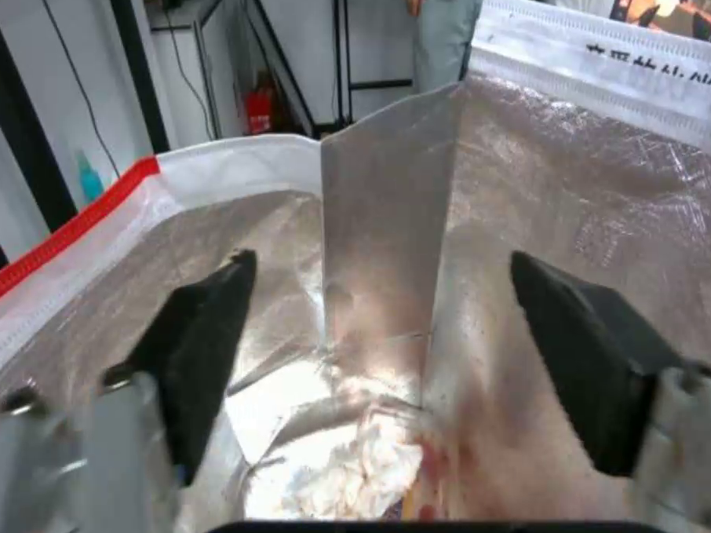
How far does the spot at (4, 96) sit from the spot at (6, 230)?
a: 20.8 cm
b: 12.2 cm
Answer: a
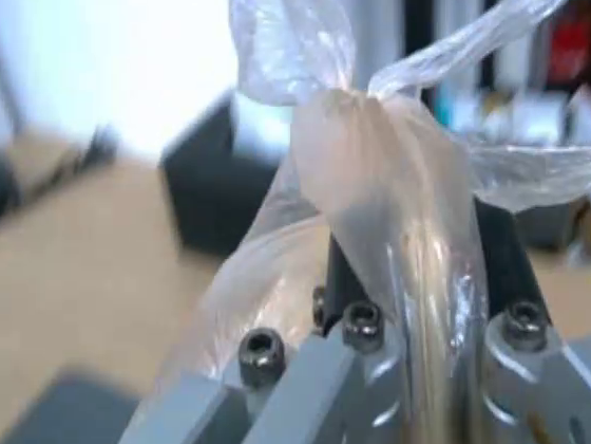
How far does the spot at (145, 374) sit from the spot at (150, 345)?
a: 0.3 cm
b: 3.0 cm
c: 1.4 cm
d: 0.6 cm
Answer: b
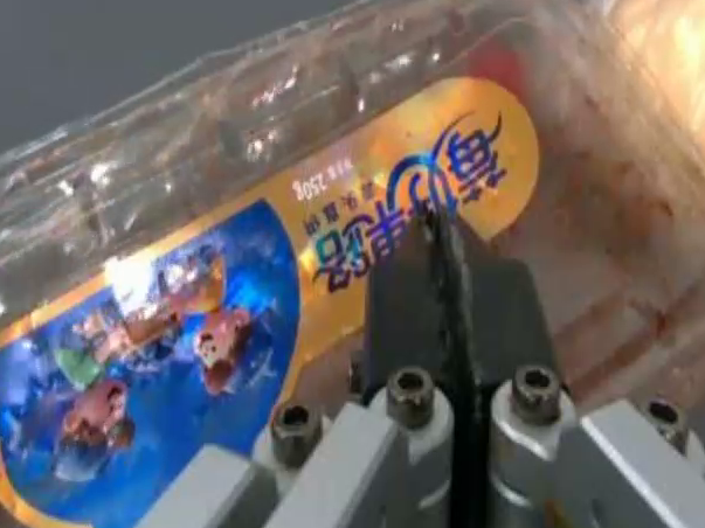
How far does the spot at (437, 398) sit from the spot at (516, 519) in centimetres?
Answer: 1.8 cm.
